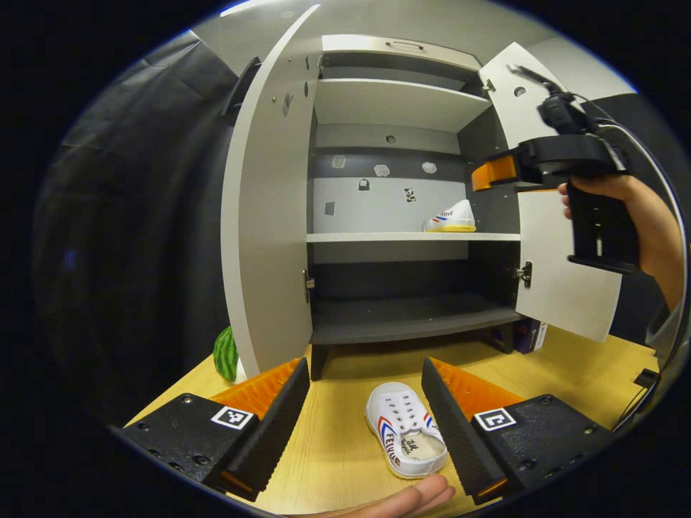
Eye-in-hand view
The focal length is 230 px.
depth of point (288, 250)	27.9 cm
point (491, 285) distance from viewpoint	49.8 cm
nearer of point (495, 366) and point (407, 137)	point (495, 366)
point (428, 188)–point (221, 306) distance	90.5 cm
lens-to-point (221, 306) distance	82.2 cm
